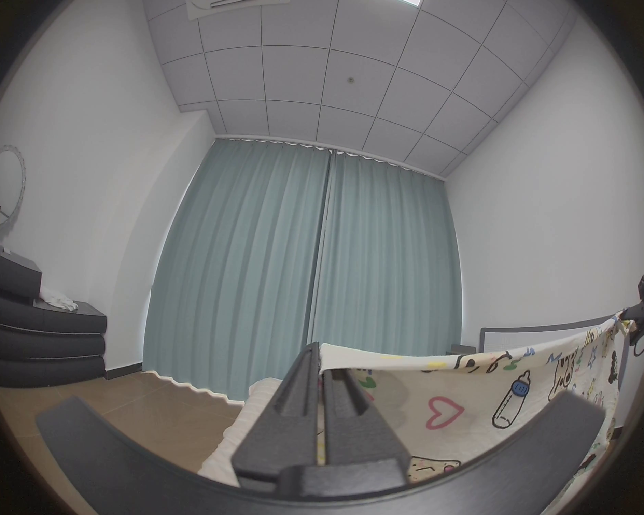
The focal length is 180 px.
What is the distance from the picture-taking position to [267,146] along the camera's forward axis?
1.968 m

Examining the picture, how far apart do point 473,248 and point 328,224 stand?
168.3 cm

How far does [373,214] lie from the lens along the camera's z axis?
1856 millimetres

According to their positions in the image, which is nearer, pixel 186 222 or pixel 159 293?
pixel 159 293

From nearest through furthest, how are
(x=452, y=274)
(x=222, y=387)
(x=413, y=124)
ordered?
(x=222, y=387), (x=413, y=124), (x=452, y=274)

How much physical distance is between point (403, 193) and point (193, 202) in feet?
8.114

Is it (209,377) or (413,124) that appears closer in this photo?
(209,377)

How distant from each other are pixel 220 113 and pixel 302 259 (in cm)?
205.3

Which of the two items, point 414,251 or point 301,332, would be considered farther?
point 414,251

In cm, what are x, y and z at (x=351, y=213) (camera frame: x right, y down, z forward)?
(31.4, -46.3, 181.8)

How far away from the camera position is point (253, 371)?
130.7cm

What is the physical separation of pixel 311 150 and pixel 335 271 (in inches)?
61.70

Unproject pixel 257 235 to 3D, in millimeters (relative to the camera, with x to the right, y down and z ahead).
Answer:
(-619, -212, 1627)

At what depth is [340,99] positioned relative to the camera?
1415 mm

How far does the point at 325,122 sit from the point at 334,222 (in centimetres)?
119.9

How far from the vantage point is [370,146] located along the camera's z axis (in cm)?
197.2

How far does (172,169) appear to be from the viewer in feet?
4.385

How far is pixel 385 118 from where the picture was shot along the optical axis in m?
1.550

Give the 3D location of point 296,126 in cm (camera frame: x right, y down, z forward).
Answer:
(-29.6, -156.2, 179.7)

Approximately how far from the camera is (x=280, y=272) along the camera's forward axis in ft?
5.118

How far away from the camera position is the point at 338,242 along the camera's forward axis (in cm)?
170.0

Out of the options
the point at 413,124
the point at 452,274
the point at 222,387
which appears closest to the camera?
the point at 222,387

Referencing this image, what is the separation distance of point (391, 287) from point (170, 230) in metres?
2.349
